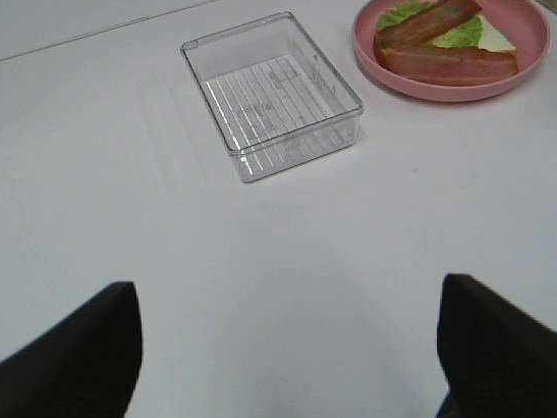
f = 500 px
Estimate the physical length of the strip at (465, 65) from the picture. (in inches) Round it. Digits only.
5
